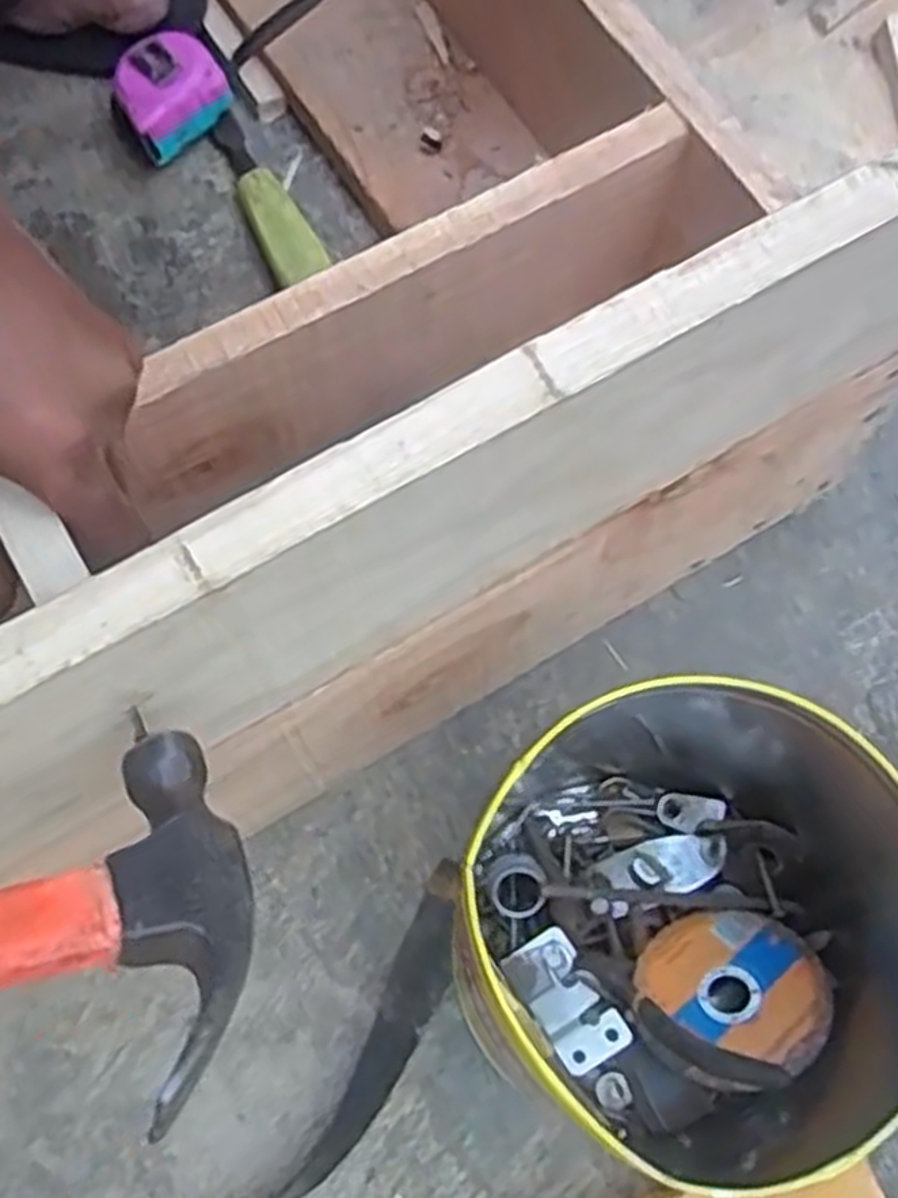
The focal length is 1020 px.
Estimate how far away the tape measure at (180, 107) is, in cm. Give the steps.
Edges: (134, 44), (203, 138)
Real size ~ 6.6 cm
Size in pixels = sqrt((203 - 134)**2 + (138 - 44)**2) = 117 px
Distance from the camera = focal length * real size / size in pixels = 1020 * 6.6 / 117 = 57.5 cm
